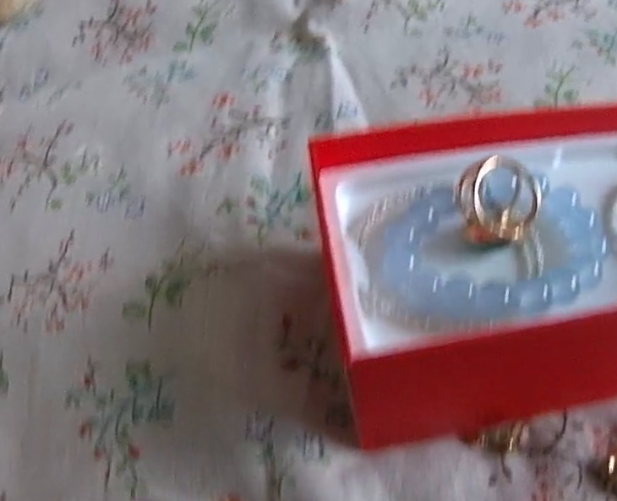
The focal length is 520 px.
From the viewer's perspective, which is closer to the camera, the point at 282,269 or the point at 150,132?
the point at 282,269

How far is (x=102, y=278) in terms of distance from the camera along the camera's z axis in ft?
0.820

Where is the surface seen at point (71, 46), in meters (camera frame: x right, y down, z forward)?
(-0.160, -0.136, 0.375)

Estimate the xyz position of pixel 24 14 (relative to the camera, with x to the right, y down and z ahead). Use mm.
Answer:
(-207, -169, 386)

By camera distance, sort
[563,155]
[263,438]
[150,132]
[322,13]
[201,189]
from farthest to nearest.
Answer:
[322,13] → [150,132] → [201,189] → [563,155] → [263,438]

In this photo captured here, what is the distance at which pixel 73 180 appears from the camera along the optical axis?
0.965 ft

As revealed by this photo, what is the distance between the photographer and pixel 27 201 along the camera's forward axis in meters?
0.293

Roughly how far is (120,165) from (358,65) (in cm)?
13.2

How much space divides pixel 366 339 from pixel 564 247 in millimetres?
73

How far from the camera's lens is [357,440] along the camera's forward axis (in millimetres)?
198

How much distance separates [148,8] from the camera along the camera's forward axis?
37.0 cm

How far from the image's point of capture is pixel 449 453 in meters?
0.190

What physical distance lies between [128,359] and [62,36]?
0.846 feet

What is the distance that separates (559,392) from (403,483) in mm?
58

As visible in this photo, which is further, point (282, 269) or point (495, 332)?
point (282, 269)

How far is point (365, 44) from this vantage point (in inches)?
13.11

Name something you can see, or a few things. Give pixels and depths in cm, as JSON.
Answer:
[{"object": "open red cardboard box", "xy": [603, 358], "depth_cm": 16.7}, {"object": "floral white sheet", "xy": [425, 6], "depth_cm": 34.5}]

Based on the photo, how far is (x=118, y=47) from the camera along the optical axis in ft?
1.224
